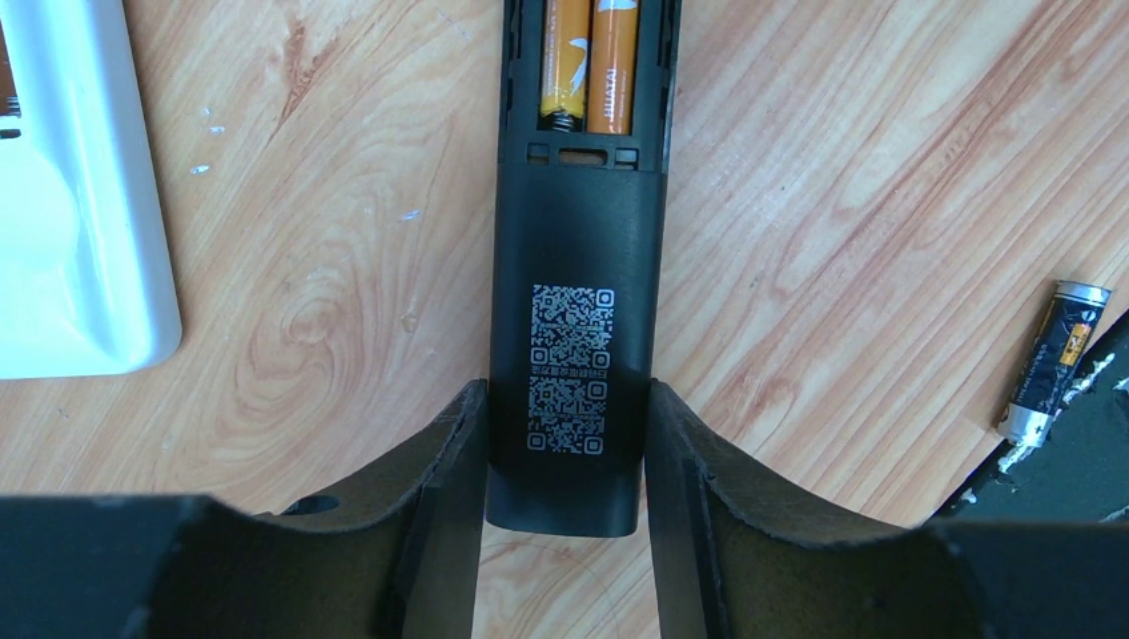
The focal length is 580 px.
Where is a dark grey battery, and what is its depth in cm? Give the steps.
Location: (1080, 300)
Opposite edges: (1014, 444), (1086, 285)
Span in the image = √((1086 − 1014)² + (444 − 285)²) = 175 px
Physical span ≈ 4.2 cm
Distance = focal length × physical span / span in the image = 580 × 4.2 / 175 = 13.9 cm
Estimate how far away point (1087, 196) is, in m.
0.141
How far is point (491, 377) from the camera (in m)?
0.138
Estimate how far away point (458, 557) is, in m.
0.099
